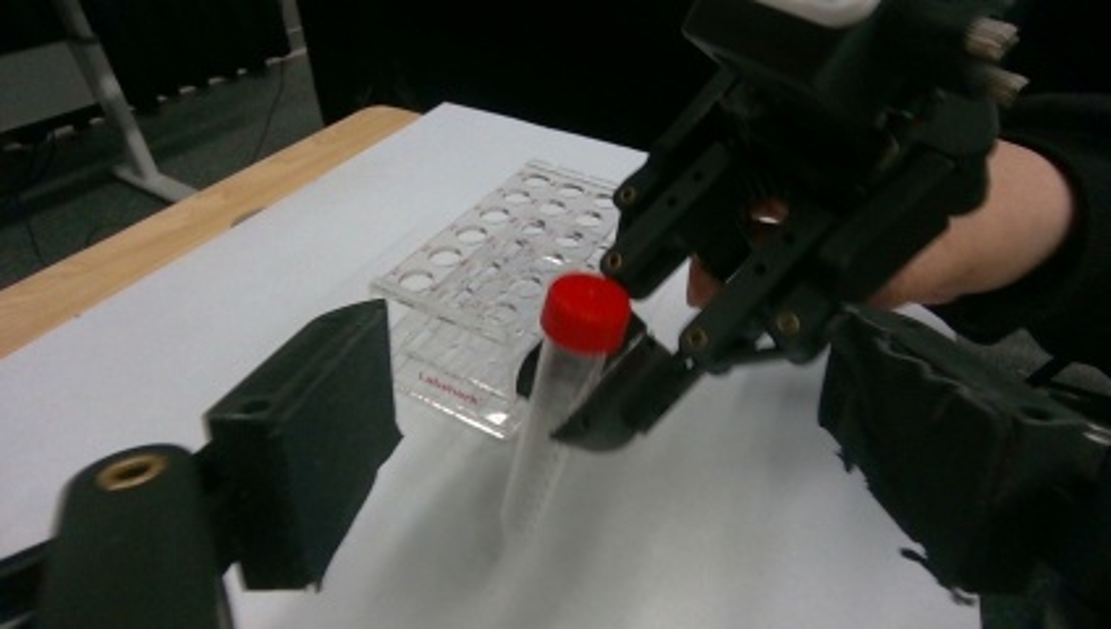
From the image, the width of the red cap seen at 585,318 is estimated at 2 centimetres.
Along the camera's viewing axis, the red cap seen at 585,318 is 13 centimetres out.
